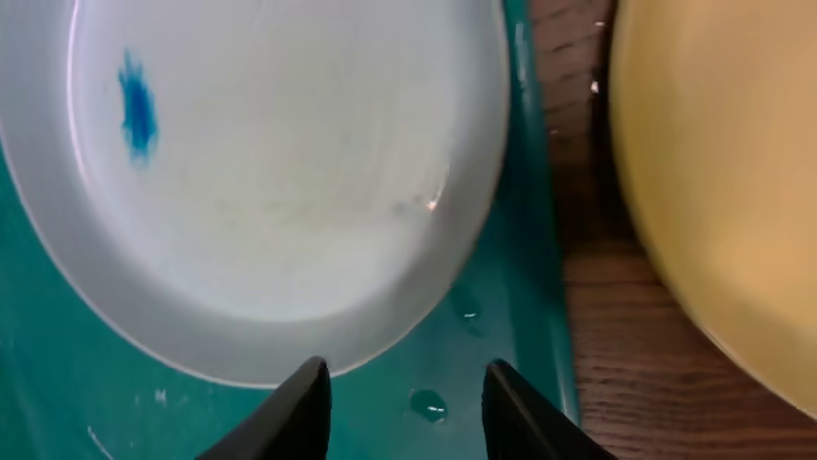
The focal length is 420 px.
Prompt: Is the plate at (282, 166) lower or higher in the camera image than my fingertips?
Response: Higher.

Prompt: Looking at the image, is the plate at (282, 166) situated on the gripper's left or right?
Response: Left.

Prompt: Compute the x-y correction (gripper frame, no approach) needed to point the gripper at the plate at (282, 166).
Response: Left 1.7 inches, then up 1.2 inches.

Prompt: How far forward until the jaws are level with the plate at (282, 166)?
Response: 2.6 inches.

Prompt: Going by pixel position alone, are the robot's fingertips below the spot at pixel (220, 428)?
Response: No.

